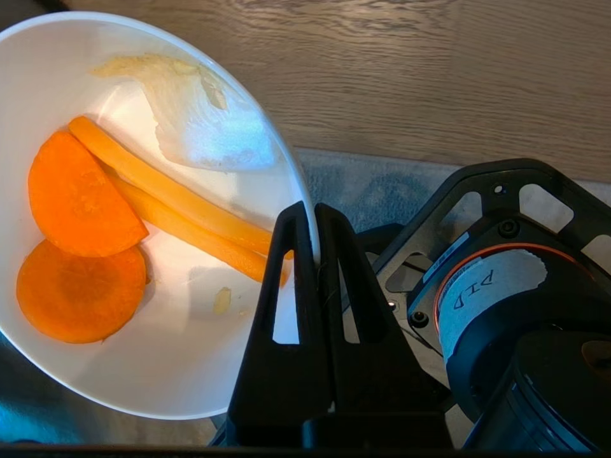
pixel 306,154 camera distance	77.2 cm.
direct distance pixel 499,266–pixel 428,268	5.9 cm.
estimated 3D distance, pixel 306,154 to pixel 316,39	19.7 cm.
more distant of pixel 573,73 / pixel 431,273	Pixel 573,73.
